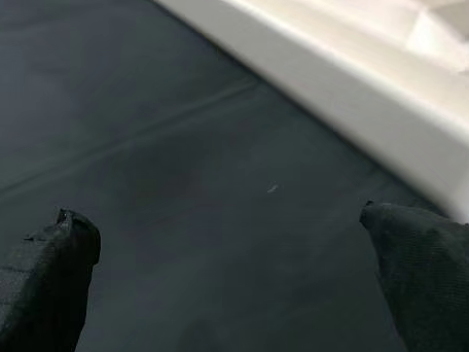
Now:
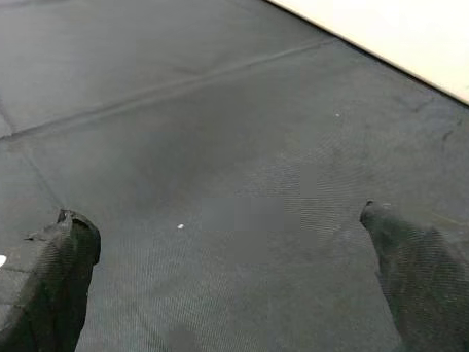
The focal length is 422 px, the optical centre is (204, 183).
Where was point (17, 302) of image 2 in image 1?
on the gripper
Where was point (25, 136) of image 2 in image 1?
out of view
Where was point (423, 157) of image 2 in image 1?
hidden
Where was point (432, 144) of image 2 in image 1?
hidden
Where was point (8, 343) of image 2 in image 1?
on the gripper
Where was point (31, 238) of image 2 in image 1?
on the gripper
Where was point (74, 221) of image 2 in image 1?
on the gripper
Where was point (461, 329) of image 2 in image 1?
on the gripper
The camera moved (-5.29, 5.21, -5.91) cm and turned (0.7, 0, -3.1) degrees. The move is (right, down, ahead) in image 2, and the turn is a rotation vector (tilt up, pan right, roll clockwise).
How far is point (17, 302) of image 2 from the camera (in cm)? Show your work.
Same point in image 1: it moves with the camera, so can't triangulate
Estimated depth ≈ 6.5 cm
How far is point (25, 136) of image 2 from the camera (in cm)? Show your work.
Same point in image 1: out of view, so can't triangulate
Estimated depth ≈ 23.7 cm
